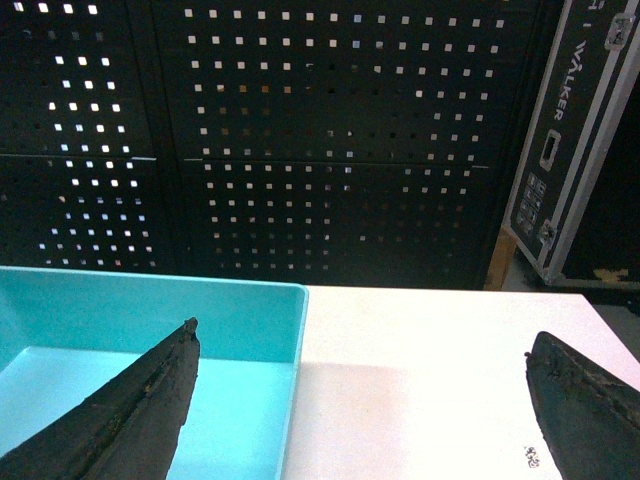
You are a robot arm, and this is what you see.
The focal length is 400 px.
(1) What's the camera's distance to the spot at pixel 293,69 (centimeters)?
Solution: 64.7 cm
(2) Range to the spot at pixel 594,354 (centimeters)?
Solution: 45.0 cm
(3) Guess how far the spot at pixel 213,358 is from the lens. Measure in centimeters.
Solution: 42.3 cm
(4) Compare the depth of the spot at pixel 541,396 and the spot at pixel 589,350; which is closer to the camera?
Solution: The spot at pixel 541,396
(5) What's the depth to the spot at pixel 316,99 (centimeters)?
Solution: 67.3 cm
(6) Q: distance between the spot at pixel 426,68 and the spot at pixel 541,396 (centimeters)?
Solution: 65.8 cm
